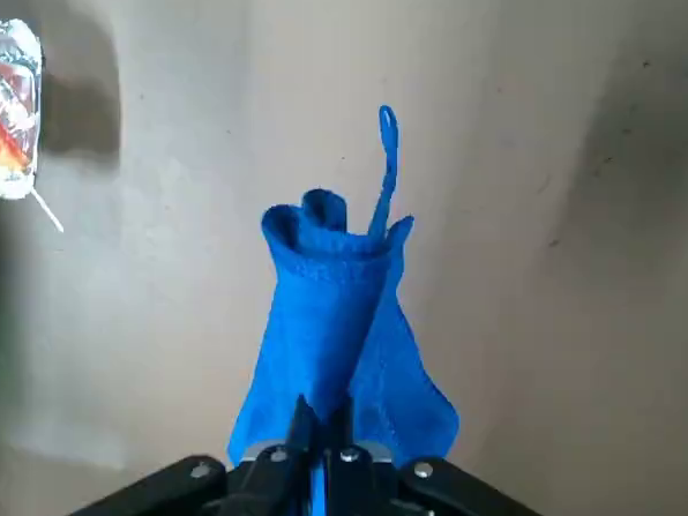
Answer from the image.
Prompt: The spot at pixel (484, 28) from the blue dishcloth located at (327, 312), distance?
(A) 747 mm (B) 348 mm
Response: B

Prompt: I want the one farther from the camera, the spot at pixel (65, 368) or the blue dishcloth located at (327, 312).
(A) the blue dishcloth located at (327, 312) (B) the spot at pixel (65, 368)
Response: B

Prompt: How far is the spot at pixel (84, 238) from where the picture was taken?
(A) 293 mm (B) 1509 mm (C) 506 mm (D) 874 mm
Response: C

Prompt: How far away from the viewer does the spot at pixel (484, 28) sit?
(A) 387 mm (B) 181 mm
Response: A

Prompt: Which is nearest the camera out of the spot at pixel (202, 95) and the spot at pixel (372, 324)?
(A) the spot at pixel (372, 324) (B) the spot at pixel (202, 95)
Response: A

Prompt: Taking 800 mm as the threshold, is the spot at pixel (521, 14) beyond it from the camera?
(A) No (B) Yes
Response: A

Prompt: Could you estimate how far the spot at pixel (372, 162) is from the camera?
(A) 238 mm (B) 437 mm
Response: B

